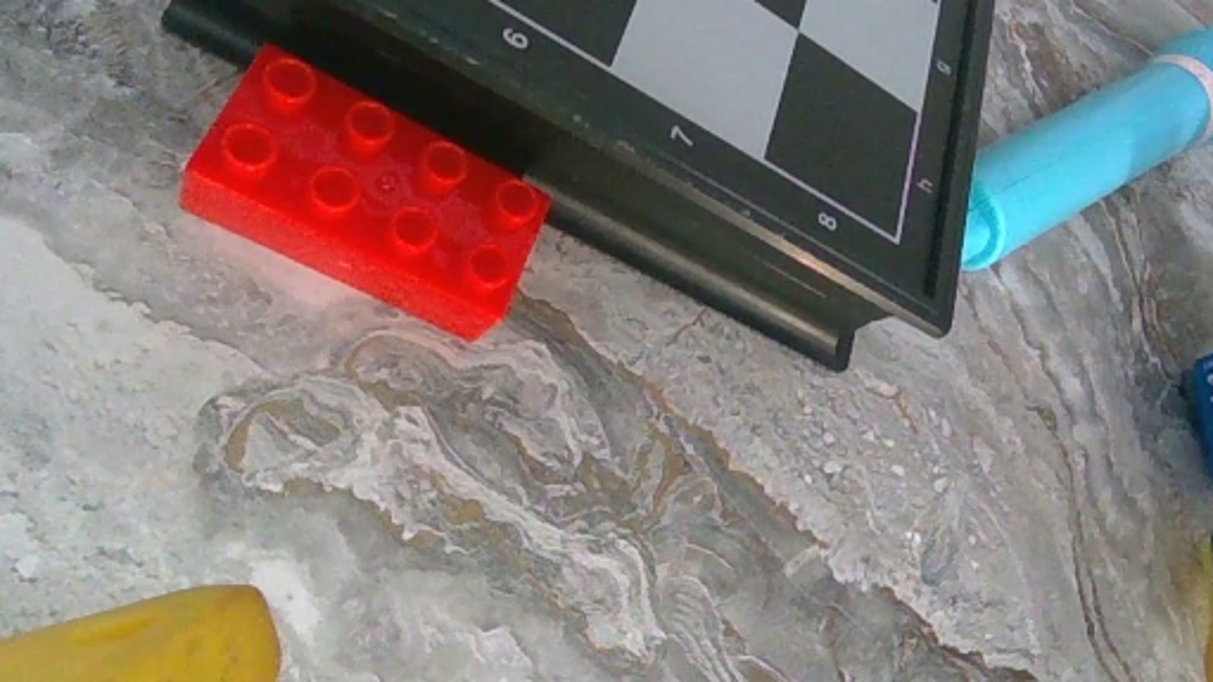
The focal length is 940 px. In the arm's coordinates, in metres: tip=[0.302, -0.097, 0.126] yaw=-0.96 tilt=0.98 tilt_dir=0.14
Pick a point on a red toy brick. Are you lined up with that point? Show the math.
Red toy brick: at (369, 188)
Where the gripper would land if lowered straight down: (417, 649)
Offset right in the image ≈ -0.026 m
Offset up in the image ≈ 0.083 m
Image right, in the arm's axes = (cos(yaw), sin(yaw)) = (cos(-0.96), sin(-0.96)) = (0.574, -0.819)
Image up, in the arm's axes = (-sin(yaw), cos(yaw)) = (0.819, 0.574)
Move = offset right × image right + offset up × image up = -0.026 × (0.574, -0.819) + 0.083 × (0.819, 0.574) = (0.053, 0.069) m
New position = tip + move = (0.302, -0.097) + (0.053, 0.069) = (0.355, -0.028) m
Length of the move = √(0.053² + 0.069²) = 0.087 m
Lined up (within 0.02 m)? 0.087 ≥ 0.02, so no
